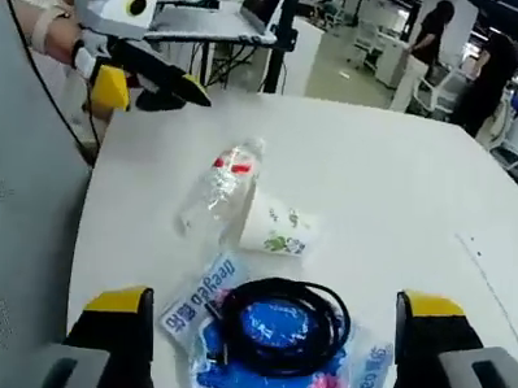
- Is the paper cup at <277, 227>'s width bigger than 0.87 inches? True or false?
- true
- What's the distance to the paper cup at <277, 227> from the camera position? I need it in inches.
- 10.4 inches
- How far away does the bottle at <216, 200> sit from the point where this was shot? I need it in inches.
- 10.9 inches
